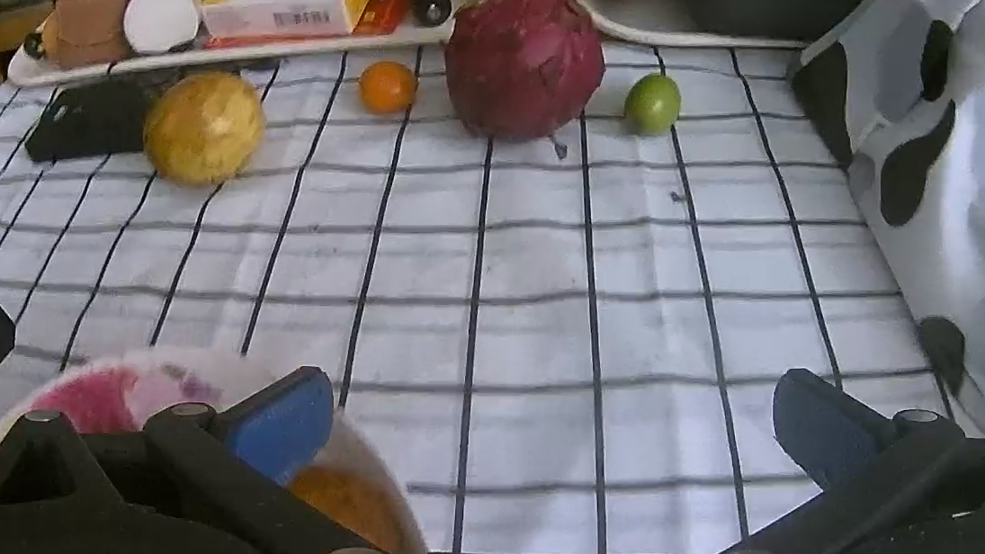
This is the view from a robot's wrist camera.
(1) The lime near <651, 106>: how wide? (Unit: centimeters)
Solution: about 2.7 cm
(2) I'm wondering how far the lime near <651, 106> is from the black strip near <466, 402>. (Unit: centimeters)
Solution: about 16.9 cm
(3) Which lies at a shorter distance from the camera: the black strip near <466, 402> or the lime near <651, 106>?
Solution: the black strip
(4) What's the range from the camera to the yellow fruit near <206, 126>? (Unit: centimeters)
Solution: about 28.5 cm
